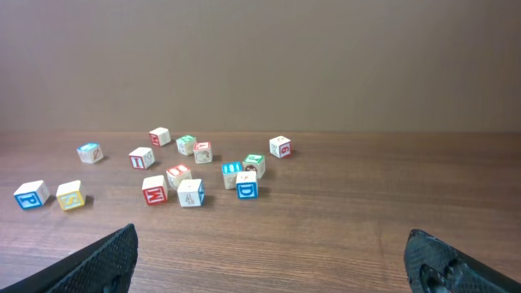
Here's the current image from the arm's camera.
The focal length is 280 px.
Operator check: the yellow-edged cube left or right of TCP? left
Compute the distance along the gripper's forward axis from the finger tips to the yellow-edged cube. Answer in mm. roughly 272 millimetres
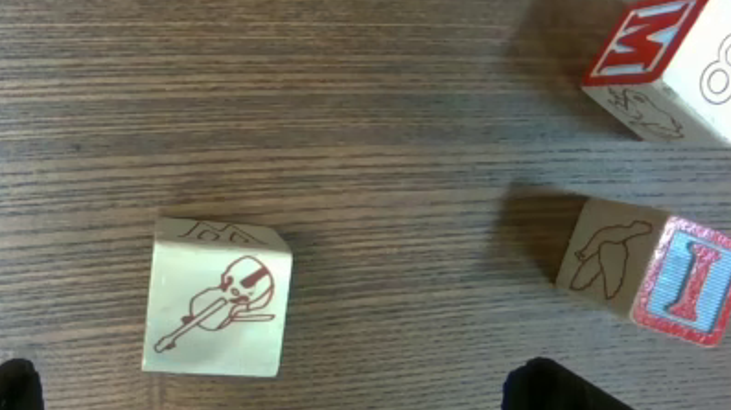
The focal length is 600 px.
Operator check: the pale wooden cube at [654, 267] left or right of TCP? right
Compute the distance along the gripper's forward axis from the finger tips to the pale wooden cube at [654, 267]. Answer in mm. roughly 52 millimetres
